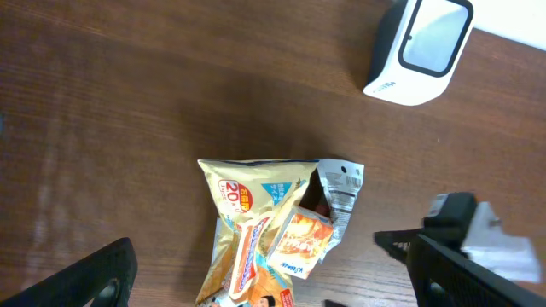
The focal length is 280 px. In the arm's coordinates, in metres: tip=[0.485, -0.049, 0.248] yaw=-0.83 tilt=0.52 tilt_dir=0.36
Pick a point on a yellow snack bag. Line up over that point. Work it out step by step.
Yellow snack bag: at (243, 230)
Spot straight below the gripper: (234, 192)
Error right in the picture ≈ 0.009 m
Error up in the picture ≈ -0.038 m
Picture right, in the arm's axes = (cos(yaw), sin(yaw)) = (cos(-0.83), sin(-0.83)) = (0.675, -0.738)
Picture up, in the arm's axes = (-sin(yaw), cos(yaw)) = (0.738, 0.675)
Move = error right × picture right + error up × picture up = 0.009 × (0.675, -0.738) + (-0.038) × (0.738, 0.675) = (-0.022, -0.032) m
Target = tip + move = (0.485, -0.049) + (-0.022, -0.032) = (0.463, -0.081) m
Distance to move = √((-0.022)² + (-0.032)²) = 0.039 m
Lined up before the move (within 0.02 m)? 0.039 ≥ 0.02, so no
